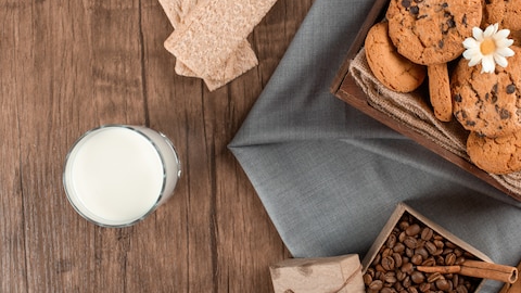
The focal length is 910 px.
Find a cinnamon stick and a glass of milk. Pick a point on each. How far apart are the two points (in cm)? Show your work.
Cinnamon stick: pixel (475, 270), depth ≈ 67.7 cm
Glass of milk: pixel (121, 174), depth ≈ 69.3 cm
Gap across the image ≈ 27.9 cm
Depth gap = 69.3 - 67.7 = 1.6 cm
Distance = sqrt(gap across the image^2 + depth gap^2) = sqrt(27.9^2 + 1.6^2) = 27.9 cm
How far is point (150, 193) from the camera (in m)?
0.690
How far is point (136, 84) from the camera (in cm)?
72.9
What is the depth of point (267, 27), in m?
0.725
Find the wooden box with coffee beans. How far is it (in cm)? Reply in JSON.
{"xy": [418, 284], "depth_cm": 68.7}
